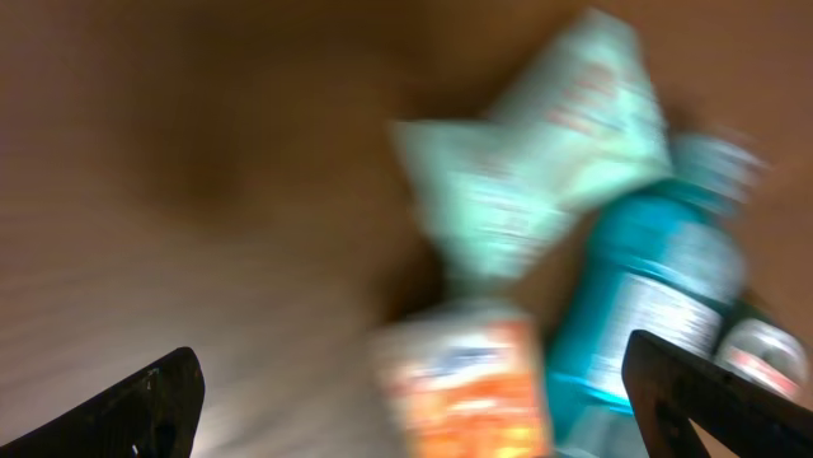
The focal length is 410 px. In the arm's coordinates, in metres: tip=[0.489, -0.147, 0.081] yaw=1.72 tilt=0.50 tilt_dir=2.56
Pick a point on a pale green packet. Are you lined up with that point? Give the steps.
Pale green packet: pixel (534, 166)
Spot straight below the gripper: (335, 300)
Gap right in the image ≈ 0.080 m
Gap up in the image ≈ 0.057 m
Image right, in the arm's axes = (cos(yaw), sin(yaw)) = (cos(1.72), sin(1.72)) = (-0.149, 0.989)
Image up, in the arm's axes = (-sin(yaw), cos(yaw)) = (-0.989, -0.149)
Move = gap right · image right + gap up · image up = 0.080 · (-0.149, 0.989) + 0.057 · (-0.989, -0.149) = (-0.068, 0.071) m
Goal = tip + move = (0.489, -0.147) + (-0.068, 0.071) = (0.421, -0.076) m
Distance to move = √((-0.068)² + 0.071²) = 0.098 m
Lined up (within 0.02 m)? 0.098 ≥ 0.02, so no
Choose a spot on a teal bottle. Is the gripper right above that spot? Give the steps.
Teal bottle: pixel (648, 305)
Spot straight below the gripper: (335, 300)
Gap right in the image ≈ 0.144 m
Gap up in the image ≈ -0.008 m
Image right, in the arm's axes = (cos(yaw), sin(yaw)) = (cos(1.72), sin(1.72)) = (-0.149, 0.989)
Image up, in the arm's axes = (-sin(yaw), cos(yaw)) = (-0.989, -0.149)
Move = gap right · image right + gap up · image up = 0.144 · (-0.149, 0.989) + (-0.008) · (-0.989, -0.149) = (-0.014, 0.144) m
Goal = tip + move = (0.489, -0.147) + (-0.014, 0.144) = (0.475, -0.003) m
Distance to move = √((-0.014)² + 0.144²) = 0.145 m
Lined up (within 0.02 m)? 0.145 ≥ 0.02, so no
